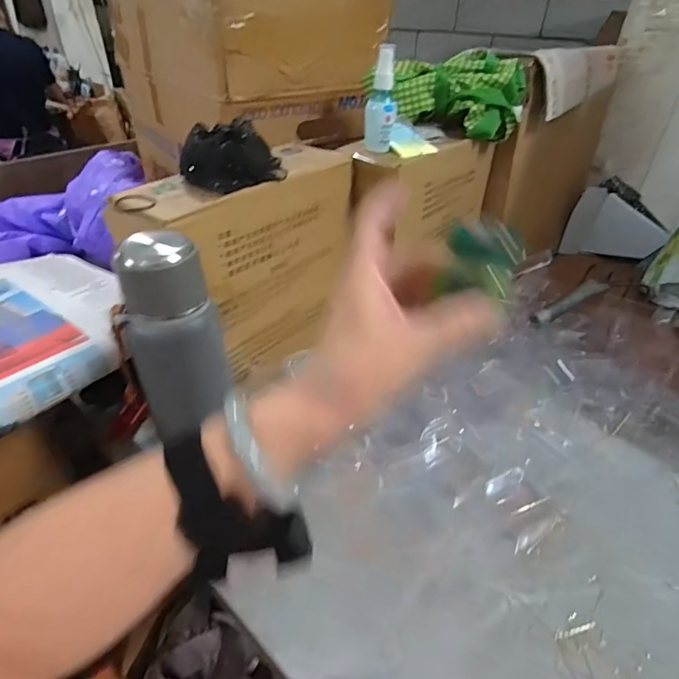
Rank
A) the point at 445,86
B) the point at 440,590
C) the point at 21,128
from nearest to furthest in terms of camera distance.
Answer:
the point at 440,590 < the point at 445,86 < the point at 21,128

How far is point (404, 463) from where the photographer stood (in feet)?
1.687

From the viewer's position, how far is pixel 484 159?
0.749 meters

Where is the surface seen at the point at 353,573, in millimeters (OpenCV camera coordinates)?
(13, 219, 426)

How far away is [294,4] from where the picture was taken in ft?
2.174

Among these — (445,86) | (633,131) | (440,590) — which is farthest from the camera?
(633,131)

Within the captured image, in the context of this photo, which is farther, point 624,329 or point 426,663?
point 624,329

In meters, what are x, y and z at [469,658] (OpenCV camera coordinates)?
(0.107, 0.262, 0.373)

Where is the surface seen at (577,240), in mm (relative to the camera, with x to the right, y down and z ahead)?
(526, -218, 1005)

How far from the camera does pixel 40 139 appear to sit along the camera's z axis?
7.700 ft

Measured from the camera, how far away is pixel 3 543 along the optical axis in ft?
0.736

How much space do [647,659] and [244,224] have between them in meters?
0.550

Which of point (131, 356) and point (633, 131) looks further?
point (633, 131)

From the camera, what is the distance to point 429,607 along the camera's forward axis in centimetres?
40.6

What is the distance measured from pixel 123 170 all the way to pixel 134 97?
0.216m

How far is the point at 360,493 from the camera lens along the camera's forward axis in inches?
19.16

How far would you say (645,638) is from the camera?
1.286 feet

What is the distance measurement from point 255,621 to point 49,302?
0.391m

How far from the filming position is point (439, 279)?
0.862 feet

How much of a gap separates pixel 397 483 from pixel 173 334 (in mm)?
284

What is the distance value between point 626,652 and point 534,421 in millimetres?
261

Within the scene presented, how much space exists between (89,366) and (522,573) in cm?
45.6
